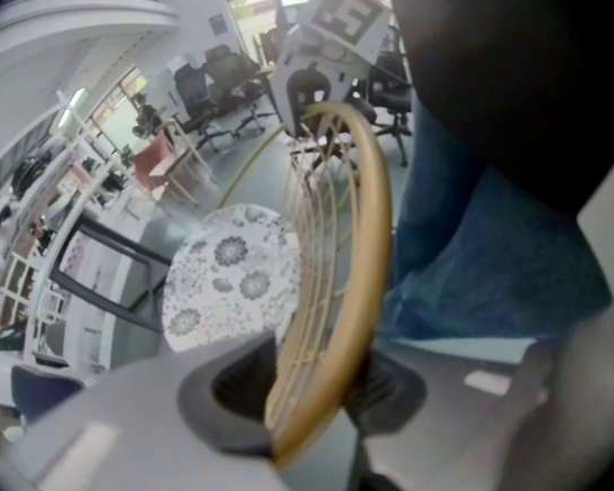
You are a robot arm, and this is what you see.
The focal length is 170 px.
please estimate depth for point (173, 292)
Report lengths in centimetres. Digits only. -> 35.3
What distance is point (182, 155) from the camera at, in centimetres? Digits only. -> 103.7
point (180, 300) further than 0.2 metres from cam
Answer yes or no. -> yes
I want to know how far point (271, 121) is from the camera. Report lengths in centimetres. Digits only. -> 187.1
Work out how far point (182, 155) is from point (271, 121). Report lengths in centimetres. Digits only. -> 132.6
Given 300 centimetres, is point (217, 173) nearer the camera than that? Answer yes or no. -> yes
